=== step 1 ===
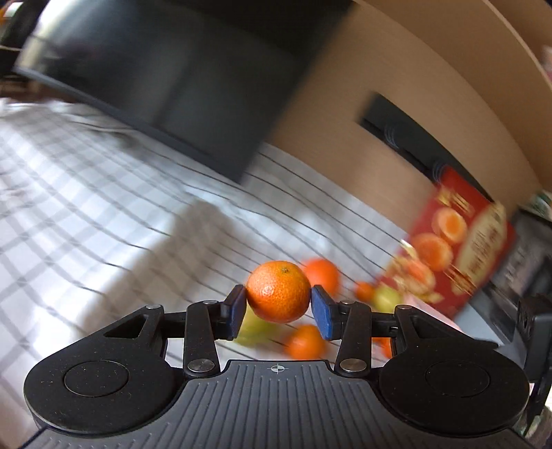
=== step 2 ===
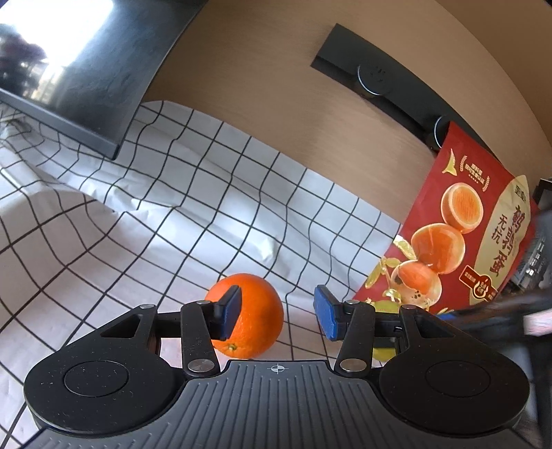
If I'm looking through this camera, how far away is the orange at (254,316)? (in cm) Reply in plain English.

18.7cm from the camera.

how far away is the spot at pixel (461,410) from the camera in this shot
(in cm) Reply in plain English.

It's about 3.6cm away.

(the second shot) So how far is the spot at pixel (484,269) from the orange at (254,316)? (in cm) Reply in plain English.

I get 36.9cm.

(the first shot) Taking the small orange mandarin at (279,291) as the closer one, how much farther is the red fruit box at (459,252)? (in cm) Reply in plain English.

Estimated 33.9cm.

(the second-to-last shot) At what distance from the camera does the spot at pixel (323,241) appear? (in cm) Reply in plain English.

That's 51.6cm.

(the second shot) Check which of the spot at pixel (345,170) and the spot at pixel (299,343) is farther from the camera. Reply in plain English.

My answer is the spot at pixel (345,170).

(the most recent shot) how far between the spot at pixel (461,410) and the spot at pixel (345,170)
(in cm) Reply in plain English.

About 37.3cm apart.

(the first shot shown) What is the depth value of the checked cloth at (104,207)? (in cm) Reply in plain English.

About 26.4cm.

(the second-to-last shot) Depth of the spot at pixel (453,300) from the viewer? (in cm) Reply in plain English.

Close to 49.4cm.

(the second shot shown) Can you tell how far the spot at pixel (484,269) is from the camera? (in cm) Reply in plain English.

It's 30.8cm away.

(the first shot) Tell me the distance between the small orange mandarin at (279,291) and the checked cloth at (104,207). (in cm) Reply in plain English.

It comes to 25.4cm.

